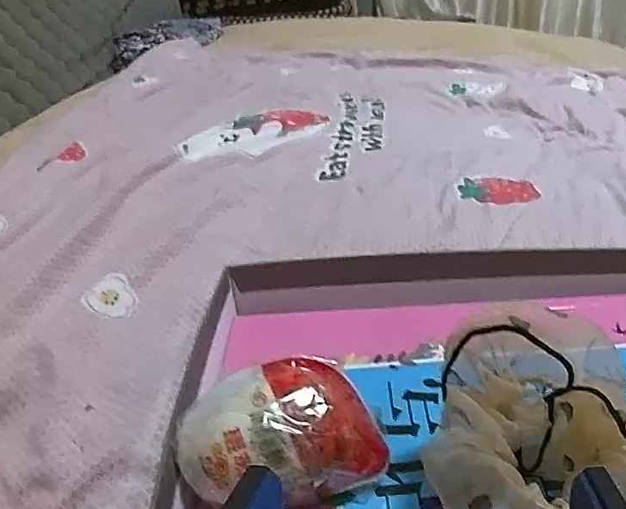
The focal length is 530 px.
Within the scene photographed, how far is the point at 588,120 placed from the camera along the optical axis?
593mm

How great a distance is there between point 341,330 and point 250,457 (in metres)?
0.126

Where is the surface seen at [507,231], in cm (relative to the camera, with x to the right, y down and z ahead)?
(14.2, -1.9, 37.1)

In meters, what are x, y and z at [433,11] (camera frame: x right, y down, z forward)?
(0.542, -1.255, 2.443)

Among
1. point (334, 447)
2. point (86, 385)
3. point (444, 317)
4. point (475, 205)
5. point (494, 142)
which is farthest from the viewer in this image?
point (494, 142)

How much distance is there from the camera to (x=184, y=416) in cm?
18.9

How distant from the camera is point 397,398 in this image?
234 mm

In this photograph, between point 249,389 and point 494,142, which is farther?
point 494,142

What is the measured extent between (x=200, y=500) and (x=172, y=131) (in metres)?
0.468

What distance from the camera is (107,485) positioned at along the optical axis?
20.6cm

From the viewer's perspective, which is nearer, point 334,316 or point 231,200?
point 334,316

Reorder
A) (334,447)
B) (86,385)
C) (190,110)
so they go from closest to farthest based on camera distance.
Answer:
(334,447), (86,385), (190,110)

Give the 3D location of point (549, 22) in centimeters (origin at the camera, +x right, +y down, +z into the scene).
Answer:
(115.9, -127.8, 240.3)

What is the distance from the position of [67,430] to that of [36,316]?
3.74 inches

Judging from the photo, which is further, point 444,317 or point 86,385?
point 444,317

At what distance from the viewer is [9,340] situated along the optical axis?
0.924ft

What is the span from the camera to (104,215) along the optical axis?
1.349ft

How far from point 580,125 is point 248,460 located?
585mm

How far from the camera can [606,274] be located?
0.289 m

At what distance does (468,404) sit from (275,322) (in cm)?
14.8

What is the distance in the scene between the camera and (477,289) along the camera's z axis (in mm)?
294

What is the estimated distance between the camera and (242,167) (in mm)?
478

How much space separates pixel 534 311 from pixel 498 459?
55 millimetres
